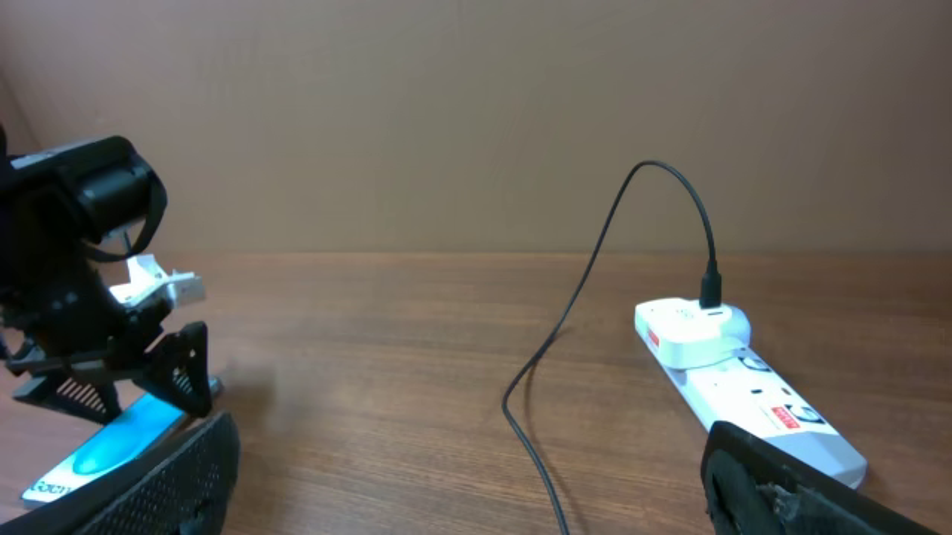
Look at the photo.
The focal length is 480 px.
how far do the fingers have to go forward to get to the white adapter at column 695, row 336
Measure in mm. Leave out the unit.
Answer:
220
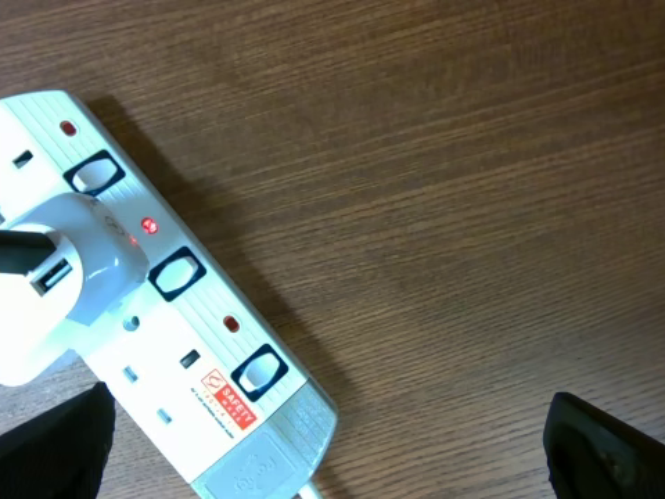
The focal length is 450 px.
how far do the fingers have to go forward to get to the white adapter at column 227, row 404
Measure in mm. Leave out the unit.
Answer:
70
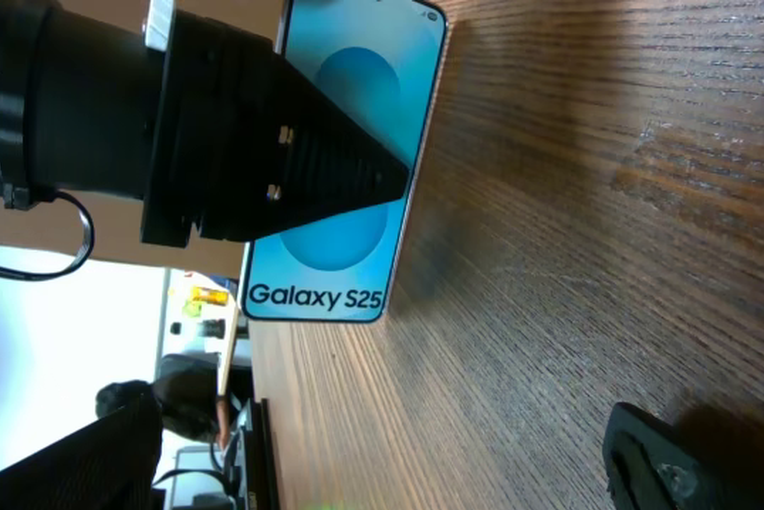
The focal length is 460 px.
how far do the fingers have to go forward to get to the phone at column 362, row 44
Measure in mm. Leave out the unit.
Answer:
127
